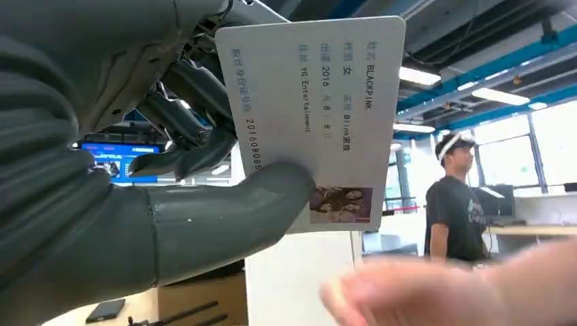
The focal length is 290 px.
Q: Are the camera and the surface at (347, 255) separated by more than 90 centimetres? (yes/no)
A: no
